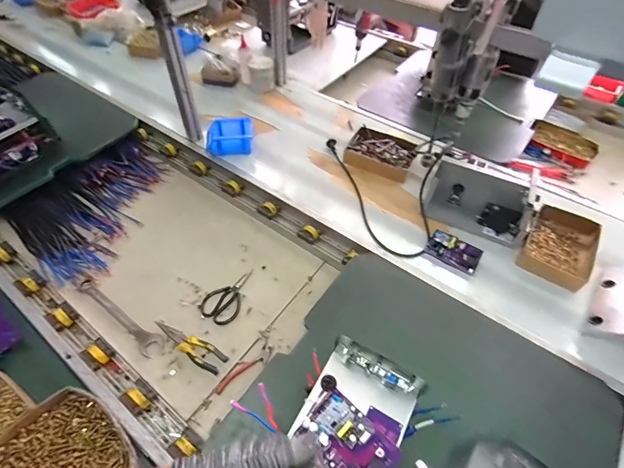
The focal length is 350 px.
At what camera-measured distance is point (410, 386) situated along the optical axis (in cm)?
53.1

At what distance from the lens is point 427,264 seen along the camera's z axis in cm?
93.7

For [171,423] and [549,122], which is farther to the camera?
[549,122]

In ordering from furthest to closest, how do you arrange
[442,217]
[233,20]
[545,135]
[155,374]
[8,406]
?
1. [233,20]
2. [545,135]
3. [442,217]
4. [155,374]
5. [8,406]

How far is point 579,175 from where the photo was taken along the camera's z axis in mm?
1226

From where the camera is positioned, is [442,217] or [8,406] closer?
[8,406]

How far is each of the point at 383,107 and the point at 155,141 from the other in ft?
2.768

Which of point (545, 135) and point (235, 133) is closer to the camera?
point (235, 133)

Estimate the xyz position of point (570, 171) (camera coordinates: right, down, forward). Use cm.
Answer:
(87.4, -21.0, 122.6)

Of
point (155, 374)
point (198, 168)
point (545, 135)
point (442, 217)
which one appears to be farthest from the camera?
point (545, 135)

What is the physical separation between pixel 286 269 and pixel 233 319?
190 millimetres

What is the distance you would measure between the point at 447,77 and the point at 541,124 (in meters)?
1.077

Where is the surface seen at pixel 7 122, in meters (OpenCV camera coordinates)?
(-0.837, -0.307, 0.940)

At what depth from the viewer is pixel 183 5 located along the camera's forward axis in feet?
6.252

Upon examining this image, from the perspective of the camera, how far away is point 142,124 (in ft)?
4.110

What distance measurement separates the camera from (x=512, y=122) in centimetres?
128.6

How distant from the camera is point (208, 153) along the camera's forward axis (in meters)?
1.104

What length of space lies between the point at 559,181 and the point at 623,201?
0.183 metres

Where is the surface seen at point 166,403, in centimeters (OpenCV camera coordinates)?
(-29.9, 34.8, 71.3)

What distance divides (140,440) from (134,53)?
1.573 metres

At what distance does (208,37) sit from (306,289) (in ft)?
5.191

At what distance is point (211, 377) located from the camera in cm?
76.5

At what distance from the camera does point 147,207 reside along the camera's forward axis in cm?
107.9
